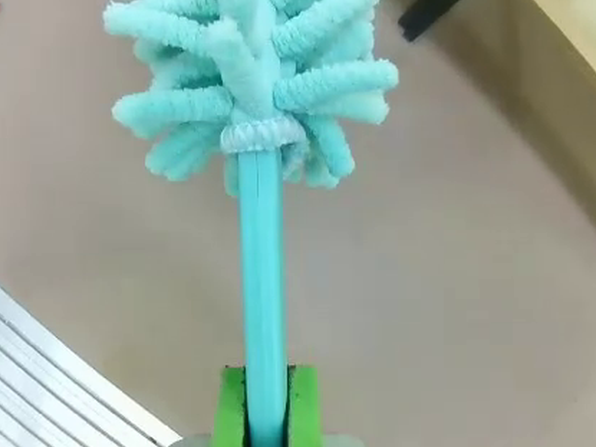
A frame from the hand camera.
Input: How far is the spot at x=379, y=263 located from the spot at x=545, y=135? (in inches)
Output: around 8.5 in
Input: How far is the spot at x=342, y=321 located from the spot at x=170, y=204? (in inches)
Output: around 6.9 in
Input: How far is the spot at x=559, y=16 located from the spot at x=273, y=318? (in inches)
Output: around 12.0 in
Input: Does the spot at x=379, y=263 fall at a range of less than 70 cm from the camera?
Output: yes
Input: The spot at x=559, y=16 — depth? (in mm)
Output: around 300 mm
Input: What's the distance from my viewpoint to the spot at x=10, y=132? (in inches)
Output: around 15.4 in
